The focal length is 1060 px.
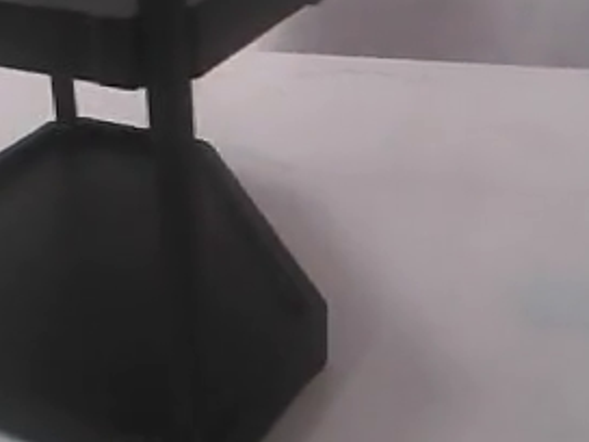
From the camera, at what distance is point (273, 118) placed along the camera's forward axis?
2.158ft

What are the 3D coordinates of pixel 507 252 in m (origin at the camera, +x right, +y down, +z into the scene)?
(0.098, 0.015, 0.510)

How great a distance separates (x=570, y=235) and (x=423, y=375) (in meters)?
0.13

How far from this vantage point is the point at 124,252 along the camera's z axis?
1.645 ft

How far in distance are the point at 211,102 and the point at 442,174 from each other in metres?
0.17

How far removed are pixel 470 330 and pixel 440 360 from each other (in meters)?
0.03

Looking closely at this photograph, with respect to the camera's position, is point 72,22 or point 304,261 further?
point 304,261

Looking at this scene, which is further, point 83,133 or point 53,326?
point 83,133

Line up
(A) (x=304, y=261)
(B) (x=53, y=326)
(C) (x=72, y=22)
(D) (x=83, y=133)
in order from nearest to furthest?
(C) (x=72, y=22) → (B) (x=53, y=326) → (A) (x=304, y=261) → (D) (x=83, y=133)

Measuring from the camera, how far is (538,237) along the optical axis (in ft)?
1.71

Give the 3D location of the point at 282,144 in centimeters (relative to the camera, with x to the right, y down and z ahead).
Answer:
(-0.7, -4.5, 62.6)

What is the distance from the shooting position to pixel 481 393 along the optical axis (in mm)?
420

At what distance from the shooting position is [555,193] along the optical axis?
556 millimetres

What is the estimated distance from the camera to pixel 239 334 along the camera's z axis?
422 mm

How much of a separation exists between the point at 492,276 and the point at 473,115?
0.577ft

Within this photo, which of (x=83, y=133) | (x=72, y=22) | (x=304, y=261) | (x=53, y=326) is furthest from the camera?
(x=83, y=133)

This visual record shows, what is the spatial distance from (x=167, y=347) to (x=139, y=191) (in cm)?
22.0

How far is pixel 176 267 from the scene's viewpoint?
32.6 centimetres

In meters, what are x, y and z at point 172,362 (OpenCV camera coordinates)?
(-0.040, 0.046, 0.344)

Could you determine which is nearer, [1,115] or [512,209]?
[512,209]

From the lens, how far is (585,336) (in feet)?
1.48

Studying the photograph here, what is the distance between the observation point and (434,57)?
849 millimetres

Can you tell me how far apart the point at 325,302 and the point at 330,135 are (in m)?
0.18
